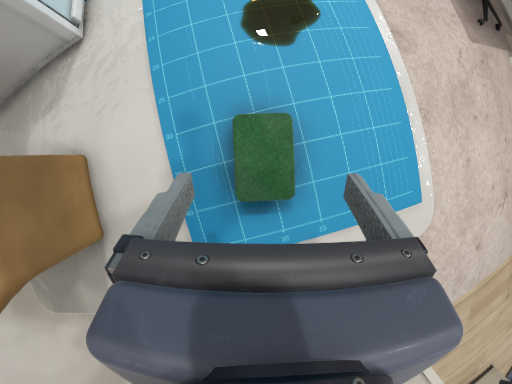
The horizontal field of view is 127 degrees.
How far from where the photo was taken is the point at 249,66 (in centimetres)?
26.0

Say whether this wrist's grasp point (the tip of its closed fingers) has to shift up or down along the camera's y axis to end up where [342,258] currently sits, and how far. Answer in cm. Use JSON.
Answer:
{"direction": "down", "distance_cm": 2.7}

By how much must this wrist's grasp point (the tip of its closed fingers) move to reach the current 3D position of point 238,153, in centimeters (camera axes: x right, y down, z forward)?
(-2.9, -3.6, 8.0)

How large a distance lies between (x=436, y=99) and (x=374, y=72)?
1.189 metres

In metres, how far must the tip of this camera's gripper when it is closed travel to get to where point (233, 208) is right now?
0.128

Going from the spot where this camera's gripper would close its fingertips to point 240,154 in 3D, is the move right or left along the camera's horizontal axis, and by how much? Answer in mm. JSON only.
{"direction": "left", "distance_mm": 26}

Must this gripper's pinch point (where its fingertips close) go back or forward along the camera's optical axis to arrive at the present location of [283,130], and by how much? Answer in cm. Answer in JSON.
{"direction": "forward", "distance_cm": 7.7}

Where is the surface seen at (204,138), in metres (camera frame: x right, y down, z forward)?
(-0.062, -0.065, 0.272)

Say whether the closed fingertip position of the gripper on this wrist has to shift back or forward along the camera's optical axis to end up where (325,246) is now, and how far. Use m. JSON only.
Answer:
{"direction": "back", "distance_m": 0.088}

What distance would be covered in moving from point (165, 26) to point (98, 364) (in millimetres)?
860

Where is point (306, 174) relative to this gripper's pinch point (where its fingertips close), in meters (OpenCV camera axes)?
(0.052, -0.016, 0.116)

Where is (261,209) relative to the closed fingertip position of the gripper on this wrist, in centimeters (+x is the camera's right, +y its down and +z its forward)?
(-0.3, 2.7, 12.1)

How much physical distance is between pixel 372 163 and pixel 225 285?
0.912ft

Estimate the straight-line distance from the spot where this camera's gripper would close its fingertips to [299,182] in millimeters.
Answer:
125

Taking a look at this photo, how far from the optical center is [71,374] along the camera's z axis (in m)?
0.337

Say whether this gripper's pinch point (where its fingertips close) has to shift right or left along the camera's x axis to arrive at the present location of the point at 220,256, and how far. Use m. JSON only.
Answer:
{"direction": "left", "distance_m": 0.021}

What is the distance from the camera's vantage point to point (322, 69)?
0.857 feet

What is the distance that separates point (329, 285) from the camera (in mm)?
61

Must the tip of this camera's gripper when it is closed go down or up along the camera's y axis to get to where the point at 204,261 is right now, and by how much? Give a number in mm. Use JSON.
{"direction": "down", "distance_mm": 27}

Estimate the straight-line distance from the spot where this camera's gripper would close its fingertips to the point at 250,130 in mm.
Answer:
98
